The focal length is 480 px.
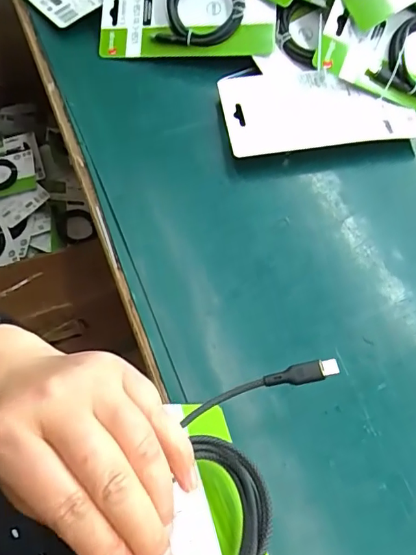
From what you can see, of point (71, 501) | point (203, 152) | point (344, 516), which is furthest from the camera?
point (203, 152)

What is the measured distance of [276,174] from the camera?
439mm

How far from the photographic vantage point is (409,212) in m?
0.408

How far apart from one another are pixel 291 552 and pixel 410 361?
0.154m

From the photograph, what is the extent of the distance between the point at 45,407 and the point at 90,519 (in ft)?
0.152

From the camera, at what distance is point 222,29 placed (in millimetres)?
485

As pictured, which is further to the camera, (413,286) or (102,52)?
(102,52)

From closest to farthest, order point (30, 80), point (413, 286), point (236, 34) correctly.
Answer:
point (413, 286)
point (236, 34)
point (30, 80)

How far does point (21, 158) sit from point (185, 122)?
0.604 meters

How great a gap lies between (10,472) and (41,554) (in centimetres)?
18.2

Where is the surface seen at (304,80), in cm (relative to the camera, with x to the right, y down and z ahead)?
(9.3, -18.9, 45.9)

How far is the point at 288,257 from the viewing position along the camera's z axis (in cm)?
39.1

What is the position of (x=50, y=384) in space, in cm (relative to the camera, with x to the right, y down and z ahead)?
(-6.6, 4.5, 20.7)

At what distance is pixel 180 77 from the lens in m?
0.486

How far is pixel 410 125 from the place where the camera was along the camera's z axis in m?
0.440

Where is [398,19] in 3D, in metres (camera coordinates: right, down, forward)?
(0.176, -0.239, 0.439)

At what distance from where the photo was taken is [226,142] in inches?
17.22

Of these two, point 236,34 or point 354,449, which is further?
point 236,34

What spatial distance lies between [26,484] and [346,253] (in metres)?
0.294

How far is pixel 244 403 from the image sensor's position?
326mm

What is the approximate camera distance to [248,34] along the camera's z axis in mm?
483

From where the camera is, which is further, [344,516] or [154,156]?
[154,156]

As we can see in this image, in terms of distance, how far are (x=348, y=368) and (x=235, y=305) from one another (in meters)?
0.096
